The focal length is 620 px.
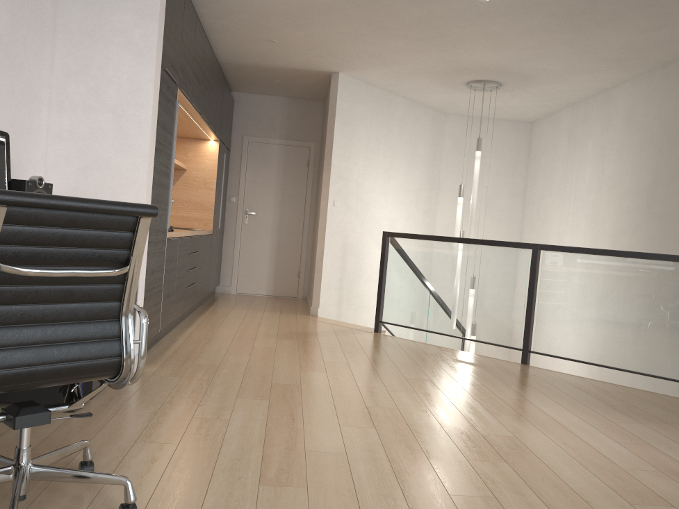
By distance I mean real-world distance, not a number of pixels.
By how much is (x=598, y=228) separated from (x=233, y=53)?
422 centimetres

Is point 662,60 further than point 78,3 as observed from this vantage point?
Yes

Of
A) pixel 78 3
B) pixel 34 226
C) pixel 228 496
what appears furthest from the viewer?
pixel 78 3

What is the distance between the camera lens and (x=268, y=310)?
6.98 metres

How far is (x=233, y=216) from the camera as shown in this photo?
27.2ft

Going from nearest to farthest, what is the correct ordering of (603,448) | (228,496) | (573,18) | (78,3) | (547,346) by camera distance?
(228,496) → (603,448) → (78,3) → (573,18) → (547,346)

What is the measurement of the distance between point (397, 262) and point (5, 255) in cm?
458

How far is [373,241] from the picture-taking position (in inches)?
294

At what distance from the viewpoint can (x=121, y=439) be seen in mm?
2616

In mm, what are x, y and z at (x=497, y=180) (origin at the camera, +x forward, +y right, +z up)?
(8555, 2189, 1032)

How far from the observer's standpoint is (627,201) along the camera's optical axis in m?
5.94

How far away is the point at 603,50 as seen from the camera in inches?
207

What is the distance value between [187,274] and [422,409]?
287cm

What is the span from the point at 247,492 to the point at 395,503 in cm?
53

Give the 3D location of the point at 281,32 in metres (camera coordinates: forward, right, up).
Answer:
(5.53, -0.52, 2.00)

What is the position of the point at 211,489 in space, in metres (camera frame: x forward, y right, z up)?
(2.20, -0.46, -0.84)

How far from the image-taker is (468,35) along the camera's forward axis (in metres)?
5.20

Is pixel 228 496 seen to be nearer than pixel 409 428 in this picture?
Yes

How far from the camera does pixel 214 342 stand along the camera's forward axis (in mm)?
4879

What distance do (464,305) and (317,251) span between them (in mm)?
2010

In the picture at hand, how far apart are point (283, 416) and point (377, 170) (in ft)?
15.5

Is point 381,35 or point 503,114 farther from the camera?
point 503,114

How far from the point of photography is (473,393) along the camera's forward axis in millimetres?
3955
